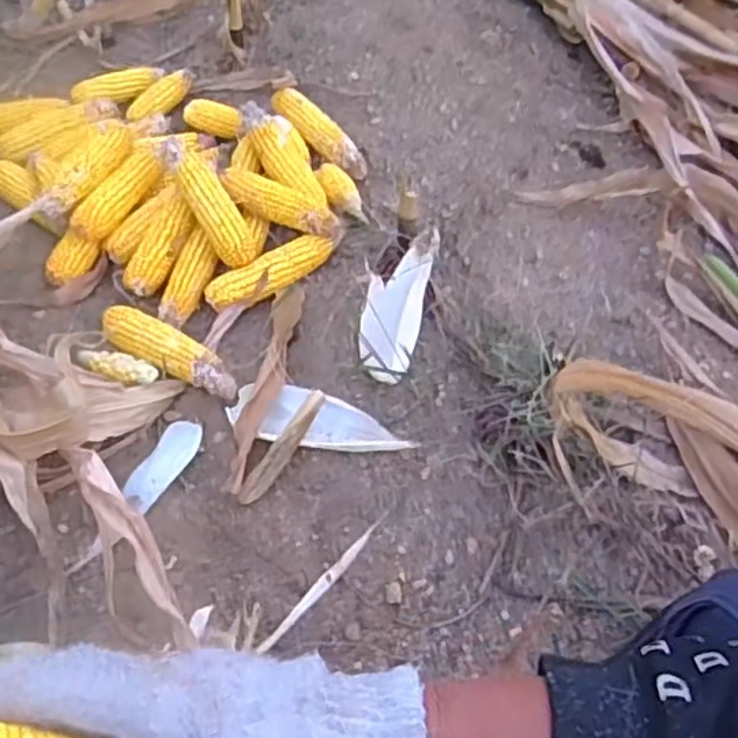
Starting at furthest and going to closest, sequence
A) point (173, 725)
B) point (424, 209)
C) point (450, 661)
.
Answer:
point (424, 209) > point (450, 661) > point (173, 725)

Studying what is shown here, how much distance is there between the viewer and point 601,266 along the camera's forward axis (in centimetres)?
102.0

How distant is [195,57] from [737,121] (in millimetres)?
836

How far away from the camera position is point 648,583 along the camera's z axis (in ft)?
2.637

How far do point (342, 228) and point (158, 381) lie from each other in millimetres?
308

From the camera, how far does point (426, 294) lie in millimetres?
984

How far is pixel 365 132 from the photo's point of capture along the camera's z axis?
110.8 cm

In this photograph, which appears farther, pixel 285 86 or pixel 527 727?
pixel 285 86

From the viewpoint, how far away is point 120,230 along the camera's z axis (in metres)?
1.009

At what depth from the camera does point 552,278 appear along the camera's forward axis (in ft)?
3.320

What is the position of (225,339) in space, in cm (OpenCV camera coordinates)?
(-18.4, -3.7, 100.8)

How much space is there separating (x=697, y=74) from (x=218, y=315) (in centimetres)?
86.8

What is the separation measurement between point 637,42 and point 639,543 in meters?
0.829

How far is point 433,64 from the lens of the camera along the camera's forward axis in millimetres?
1205

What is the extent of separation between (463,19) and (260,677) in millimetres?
1279

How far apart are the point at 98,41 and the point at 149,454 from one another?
0.714 metres

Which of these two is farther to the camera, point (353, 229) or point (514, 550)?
point (353, 229)

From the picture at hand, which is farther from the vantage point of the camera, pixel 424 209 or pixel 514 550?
pixel 424 209

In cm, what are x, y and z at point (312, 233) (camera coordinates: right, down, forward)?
(-7.3, -17.4, 101.2)

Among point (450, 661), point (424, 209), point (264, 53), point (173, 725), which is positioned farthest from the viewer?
point (264, 53)

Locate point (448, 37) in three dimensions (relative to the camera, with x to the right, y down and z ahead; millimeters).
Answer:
(129, -536, 1272)

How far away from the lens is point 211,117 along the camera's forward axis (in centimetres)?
112.9

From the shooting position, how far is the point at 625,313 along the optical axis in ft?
3.190
